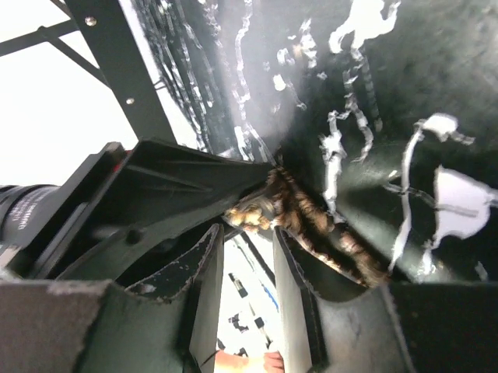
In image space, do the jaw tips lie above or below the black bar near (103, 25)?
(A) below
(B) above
(A) below
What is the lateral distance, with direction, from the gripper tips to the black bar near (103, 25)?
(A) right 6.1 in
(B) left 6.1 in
(B) left 6.1 in
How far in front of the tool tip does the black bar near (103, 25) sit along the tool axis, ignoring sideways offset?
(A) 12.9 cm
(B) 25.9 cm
(B) 25.9 cm
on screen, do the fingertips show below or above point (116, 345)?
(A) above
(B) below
(A) above
